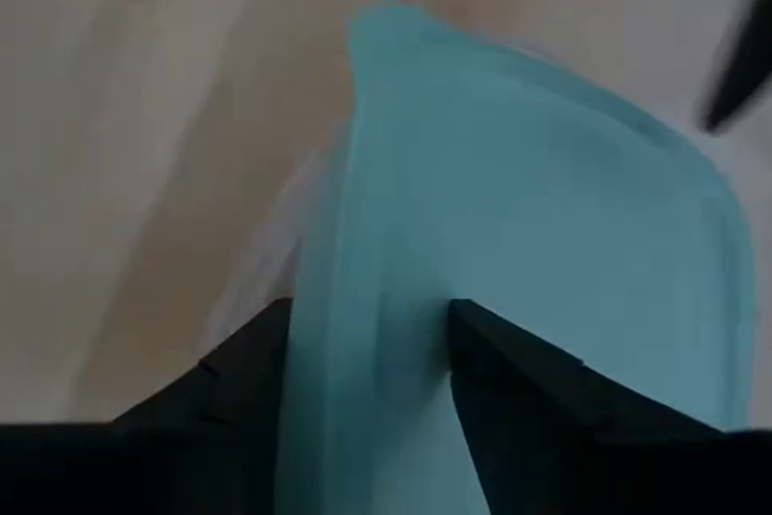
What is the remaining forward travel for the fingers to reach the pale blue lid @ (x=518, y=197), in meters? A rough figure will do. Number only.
0.02
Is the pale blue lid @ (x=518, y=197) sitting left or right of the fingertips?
right
